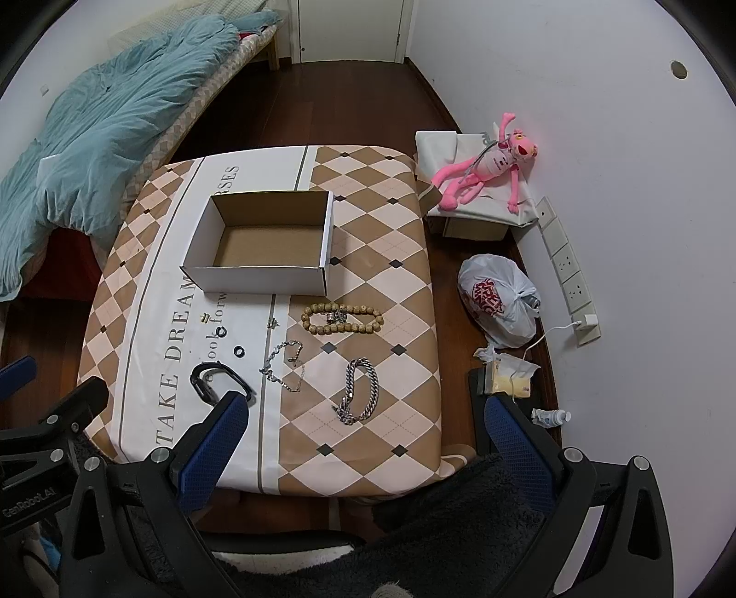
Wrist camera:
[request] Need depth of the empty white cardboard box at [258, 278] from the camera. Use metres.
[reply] It's about 0.315 metres away.
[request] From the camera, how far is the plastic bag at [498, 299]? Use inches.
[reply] Estimated at 26.4 inches.
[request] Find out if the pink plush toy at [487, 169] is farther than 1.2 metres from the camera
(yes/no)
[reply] No
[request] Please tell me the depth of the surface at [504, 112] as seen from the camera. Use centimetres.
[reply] Depth: 75.5 centimetres.
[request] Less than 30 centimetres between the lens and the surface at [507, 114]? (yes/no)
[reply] No
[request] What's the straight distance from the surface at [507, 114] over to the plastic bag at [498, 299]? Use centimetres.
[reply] Roughly 61.7 centimetres in a straight line.
